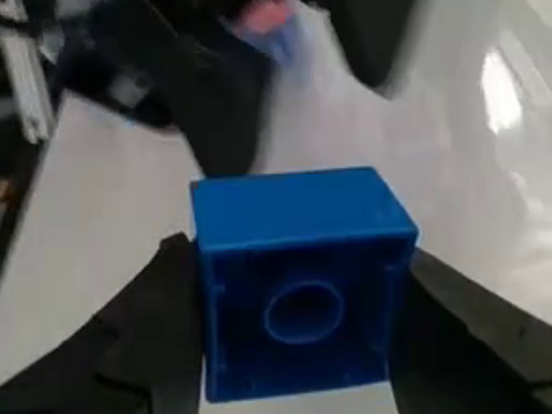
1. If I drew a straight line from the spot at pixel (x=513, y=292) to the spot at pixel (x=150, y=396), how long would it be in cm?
25.1
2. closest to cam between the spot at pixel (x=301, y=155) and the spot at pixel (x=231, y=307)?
spot at pixel (x=231, y=307)
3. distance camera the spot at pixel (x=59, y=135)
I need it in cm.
52.3
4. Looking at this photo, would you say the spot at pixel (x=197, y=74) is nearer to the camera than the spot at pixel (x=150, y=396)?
No
